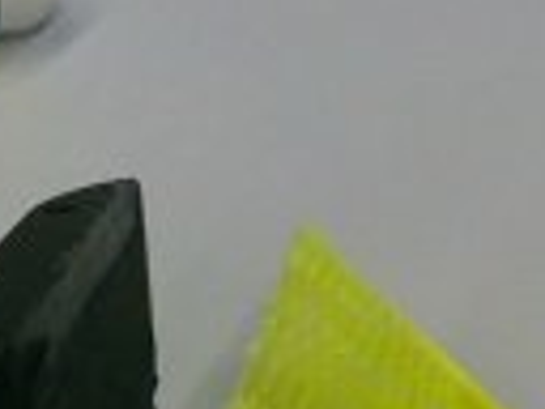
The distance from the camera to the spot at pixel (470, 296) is 20.1 centimeters.
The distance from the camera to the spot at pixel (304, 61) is 25.5 centimeters.
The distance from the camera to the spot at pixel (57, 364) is 8.0 centimeters.
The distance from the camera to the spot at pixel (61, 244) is 9.4 centimeters.
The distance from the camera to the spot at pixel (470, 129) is 23.4 centimeters.
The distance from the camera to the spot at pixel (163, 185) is 22.8 centimeters.
